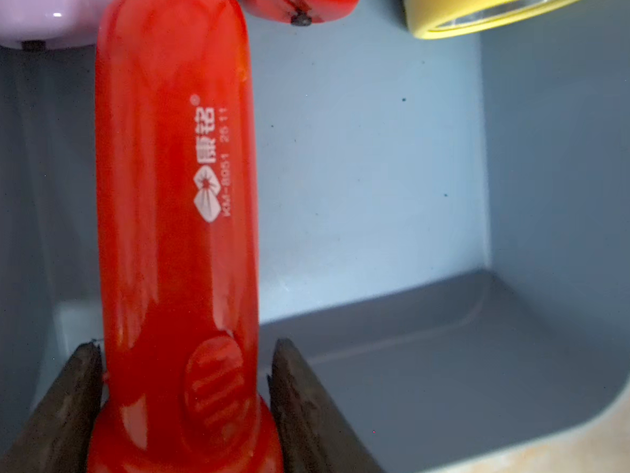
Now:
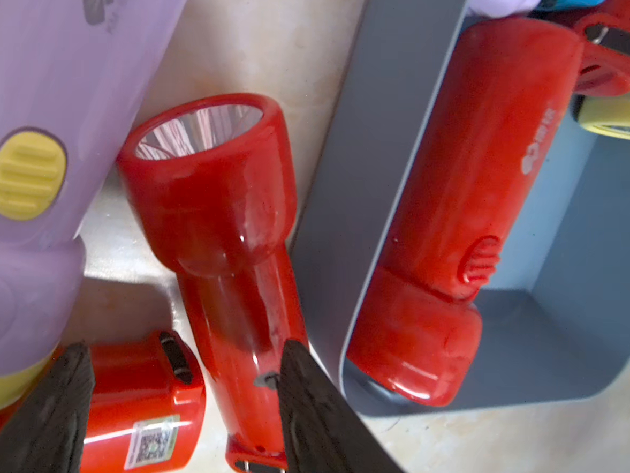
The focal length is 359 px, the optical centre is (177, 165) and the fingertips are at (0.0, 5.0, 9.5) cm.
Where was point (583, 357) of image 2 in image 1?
[583, 352]
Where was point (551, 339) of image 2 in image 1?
[533, 332]
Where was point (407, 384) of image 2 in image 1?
out of view
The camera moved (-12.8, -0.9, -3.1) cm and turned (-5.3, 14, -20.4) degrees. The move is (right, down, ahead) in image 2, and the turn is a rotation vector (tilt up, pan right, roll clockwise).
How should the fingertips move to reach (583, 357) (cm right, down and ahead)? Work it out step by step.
Match in image 1: (583, 352)
Lens distortion: small
Corrected for the turn = (583, 352) rotated by (5.3, -14, 20.4) degrees = (352, 371)
Disparity in x = 352 − 583 = -231 px
Pixels from centre = 352 − 177 = 175 px
Depth = (focal length × move right − pixels from centre × move ahead) / disparity = (359 × (-12.8) − 175 × (-3.1)) / (-231) = (-4595.2 − (-542.5)) / (-231) = -4052.7 / (-231) = 17.5 cm
Right of the camera ≈ 19.9 cm
Down from the camera ≈ 8.8 cm
Offset = (right, down, depth) − fingertips = (19.9, 8.8, 17.5) − (0.0, 5.0, 9.5) = (19.9, 3.8, 8.0) cm
Between the fingers? no
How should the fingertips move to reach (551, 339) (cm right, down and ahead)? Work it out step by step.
Match in image 1: (533, 332)
Lens distortion: small
Corrected for the turn = (533, 332) rotated by (5.3, -14, 20.4) degrees = (326, 348)
Disparity in x = 326 − 551 = -225 px
Pixels from centre = 326 − 177 = 149 px
Depth = (focal length × move right − pixels from centre × move ahead) / disparity = (359 × (-12.8) − 149 × (-3.1)) / (-225) = (-4595.2 − (-461.9)) / (-225) = -4133.3 / (-225) = 18.4 cm
Right of the camera ≈ 19.2 cm
Down from the camera ≈ 8.4 cm
Offset = (right, down, depth) − fingertips = (19.2, 8.4, 18.4) − (0.0, 5.0, 9.5) = (19.2, 3.4, 8.9) cm
Between the fingers? no
